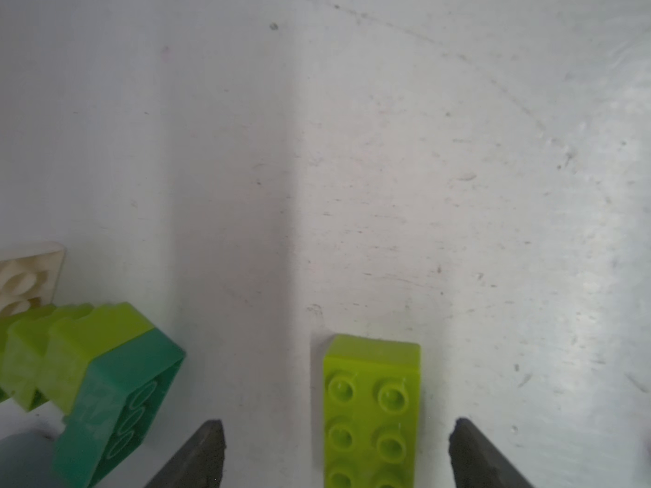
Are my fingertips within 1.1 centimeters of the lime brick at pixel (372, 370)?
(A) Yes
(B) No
B
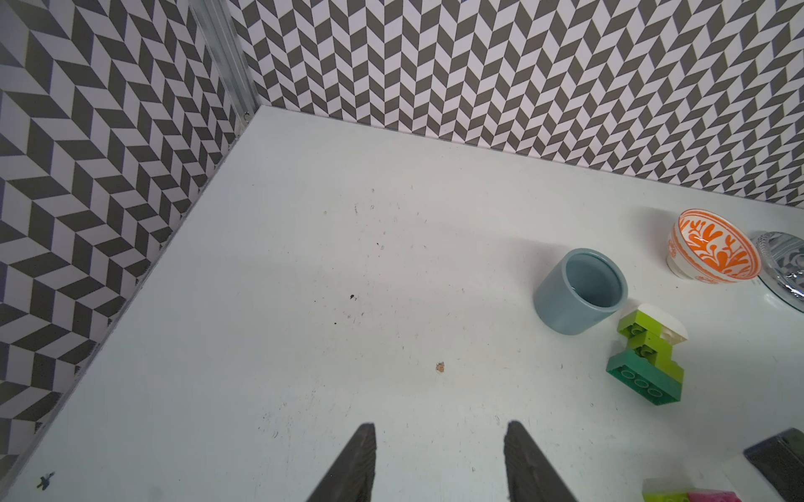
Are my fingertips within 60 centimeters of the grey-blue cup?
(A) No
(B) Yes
B
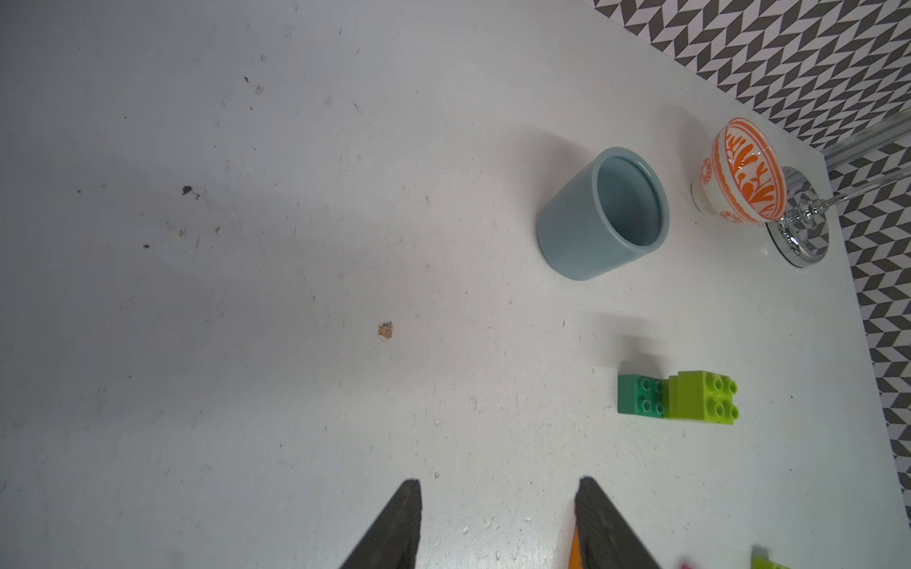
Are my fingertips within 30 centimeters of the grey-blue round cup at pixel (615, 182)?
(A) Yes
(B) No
A
